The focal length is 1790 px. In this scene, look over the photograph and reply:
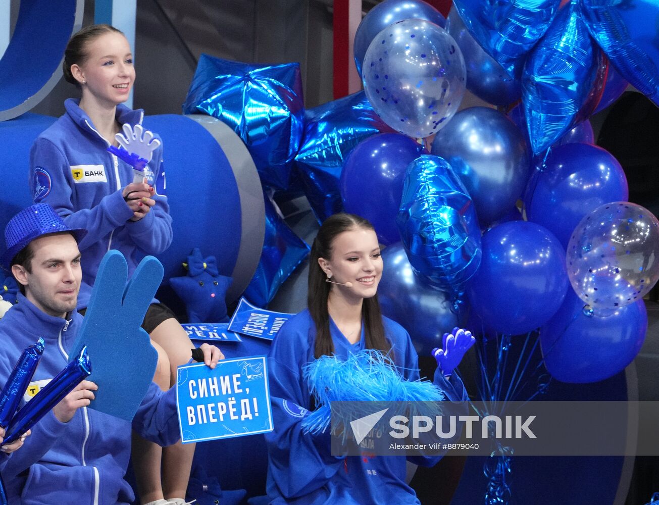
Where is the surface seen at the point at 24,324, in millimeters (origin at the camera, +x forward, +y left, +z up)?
(3980, 679, -161)

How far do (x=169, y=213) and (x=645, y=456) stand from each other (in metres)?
2.04

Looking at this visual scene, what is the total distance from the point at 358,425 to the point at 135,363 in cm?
83

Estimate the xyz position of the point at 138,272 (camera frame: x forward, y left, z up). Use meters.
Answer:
(3.79, 0.41, -0.04)

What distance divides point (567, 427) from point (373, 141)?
4.42 ft

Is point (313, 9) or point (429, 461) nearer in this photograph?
point (429, 461)

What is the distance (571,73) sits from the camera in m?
5.41

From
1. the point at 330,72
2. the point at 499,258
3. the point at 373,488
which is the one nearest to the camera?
the point at 373,488

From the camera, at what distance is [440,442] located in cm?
488

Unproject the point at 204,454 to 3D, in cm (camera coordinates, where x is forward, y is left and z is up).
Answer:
(567, 40, -64)

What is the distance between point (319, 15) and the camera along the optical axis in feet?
42.9

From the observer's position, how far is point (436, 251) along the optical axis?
5453 millimetres

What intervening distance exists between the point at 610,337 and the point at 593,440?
1.08 m

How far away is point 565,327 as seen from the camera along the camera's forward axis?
5.77m

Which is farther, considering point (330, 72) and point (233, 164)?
point (330, 72)

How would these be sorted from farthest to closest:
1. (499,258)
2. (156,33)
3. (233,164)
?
(156,33) > (233,164) > (499,258)

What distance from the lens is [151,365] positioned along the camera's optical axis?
3.90 metres

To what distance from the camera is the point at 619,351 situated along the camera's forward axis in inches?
227

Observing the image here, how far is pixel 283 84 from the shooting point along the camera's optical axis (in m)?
7.64

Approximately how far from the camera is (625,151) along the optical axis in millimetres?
11102

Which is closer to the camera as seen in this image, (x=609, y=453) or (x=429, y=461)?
(x=429, y=461)

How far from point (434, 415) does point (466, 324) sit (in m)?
1.51

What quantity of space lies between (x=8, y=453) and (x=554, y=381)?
11.9 ft
